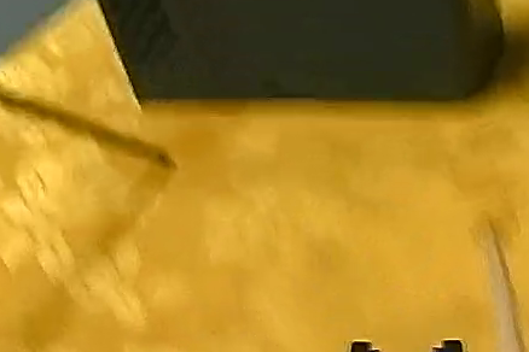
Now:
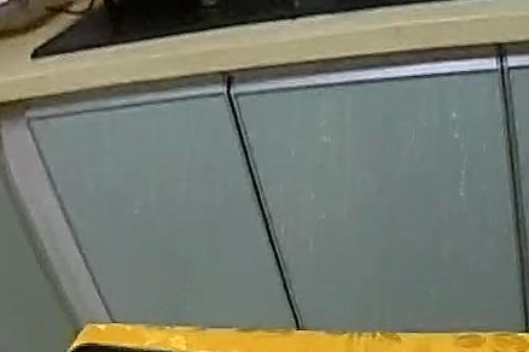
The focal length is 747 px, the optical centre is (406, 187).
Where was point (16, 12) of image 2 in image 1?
out of view
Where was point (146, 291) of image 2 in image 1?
hidden
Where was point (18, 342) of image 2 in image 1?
hidden
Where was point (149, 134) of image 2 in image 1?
out of view
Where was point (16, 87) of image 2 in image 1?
out of view
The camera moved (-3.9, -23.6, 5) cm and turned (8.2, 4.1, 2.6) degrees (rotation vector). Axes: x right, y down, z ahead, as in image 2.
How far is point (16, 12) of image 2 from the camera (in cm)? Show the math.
Match in image 1: out of view, so can't triangulate
Depth by eye: about 123.9 cm
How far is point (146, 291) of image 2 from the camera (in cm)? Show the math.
Match in image 1: hidden, so can't triangulate
Depth by eye: about 120.0 cm
